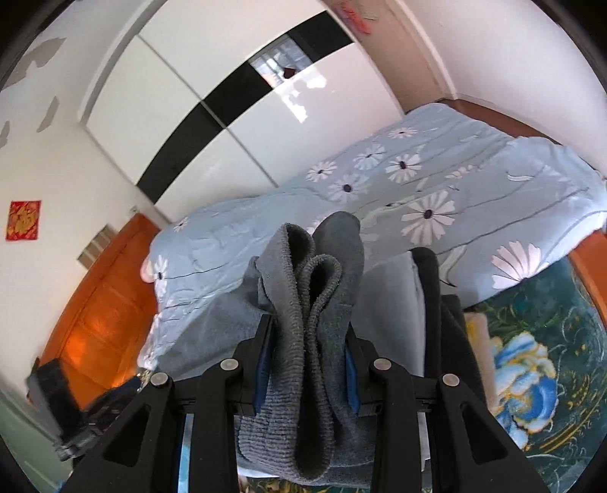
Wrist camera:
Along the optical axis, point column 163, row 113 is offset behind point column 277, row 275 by 1.1 m.
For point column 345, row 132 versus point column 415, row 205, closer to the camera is point column 415, row 205.
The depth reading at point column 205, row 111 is 1.2 m.
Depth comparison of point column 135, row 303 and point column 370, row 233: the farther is point column 135, row 303.
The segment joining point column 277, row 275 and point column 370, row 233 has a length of 0.5 m.
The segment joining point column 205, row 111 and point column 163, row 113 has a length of 0.4 m.
